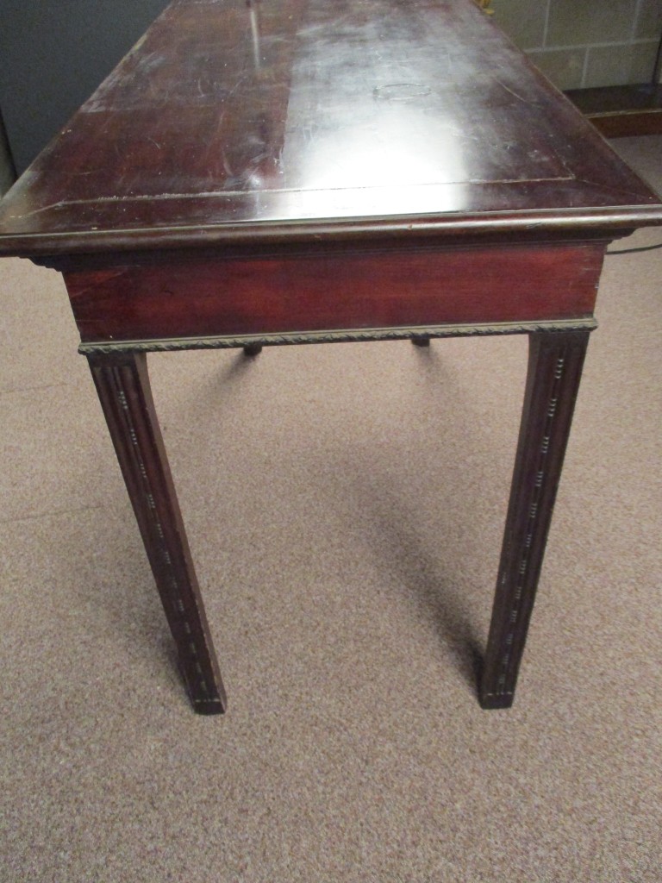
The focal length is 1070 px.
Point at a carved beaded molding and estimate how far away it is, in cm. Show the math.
Position in the image: (329, 335)
Endpoints: (78, 348), (594, 324)
Apparent span = sqrt((594 - 78)^2 + (348 - 324)^2) = 517 px
Actual span ≈ 51.2 cm
Distance = focal length * actual span / apparent span = 1070 * 51.2 / 517 = 106.0 cm
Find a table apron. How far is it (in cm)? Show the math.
Position in the image: (338, 296)
Endpoints: (73, 304), (598, 278)
Apparent span = sqrt((598 - 73)^2 + (304 - 278)^2) = 526 px
Actual span ≈ 50.8 cm
Distance = focal length * actual span / apparent span = 1070 * 50.8 / 526 = 103.3 cm
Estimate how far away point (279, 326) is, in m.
1.055
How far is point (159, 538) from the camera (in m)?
1.205
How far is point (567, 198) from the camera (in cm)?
98.8
